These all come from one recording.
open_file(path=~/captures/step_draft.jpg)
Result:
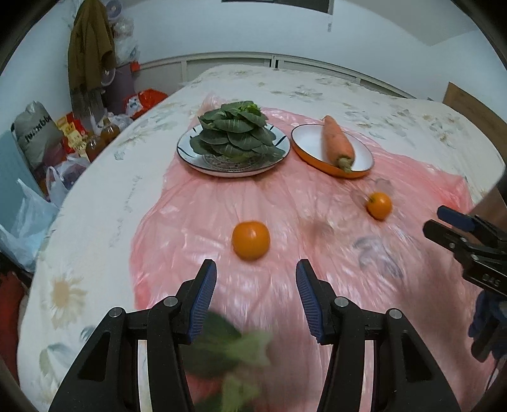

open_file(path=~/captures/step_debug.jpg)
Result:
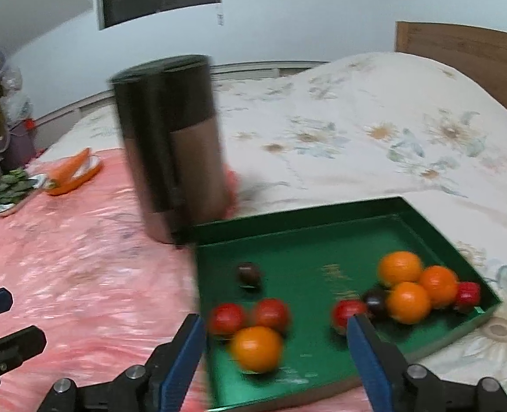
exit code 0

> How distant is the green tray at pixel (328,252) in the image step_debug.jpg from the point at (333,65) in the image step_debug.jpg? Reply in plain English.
I'd say 108.6 centimeters.
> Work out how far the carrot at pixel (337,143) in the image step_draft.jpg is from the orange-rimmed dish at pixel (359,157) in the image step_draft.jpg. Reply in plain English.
roughly 8.0 centimeters
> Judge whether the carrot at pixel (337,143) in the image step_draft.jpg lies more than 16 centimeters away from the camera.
Yes.
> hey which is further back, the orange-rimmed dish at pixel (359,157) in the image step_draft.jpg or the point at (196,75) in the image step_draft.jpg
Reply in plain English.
The more distant is the point at (196,75) in the image step_draft.jpg.
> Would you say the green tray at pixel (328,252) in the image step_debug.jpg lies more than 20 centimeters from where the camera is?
Yes.
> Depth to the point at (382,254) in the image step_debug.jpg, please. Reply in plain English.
Estimated at 30.0 centimeters.
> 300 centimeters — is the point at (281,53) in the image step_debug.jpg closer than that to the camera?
Yes.
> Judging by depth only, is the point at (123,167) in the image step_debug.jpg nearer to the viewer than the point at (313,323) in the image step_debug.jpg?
No.
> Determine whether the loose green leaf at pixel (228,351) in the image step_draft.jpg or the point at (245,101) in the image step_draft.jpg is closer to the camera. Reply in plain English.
the loose green leaf at pixel (228,351) in the image step_draft.jpg
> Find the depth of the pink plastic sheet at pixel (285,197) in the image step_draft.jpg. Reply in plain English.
25.1 centimeters, roughly.
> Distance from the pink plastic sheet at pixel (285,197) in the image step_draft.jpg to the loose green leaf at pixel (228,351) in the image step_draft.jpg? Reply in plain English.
19.2 centimeters
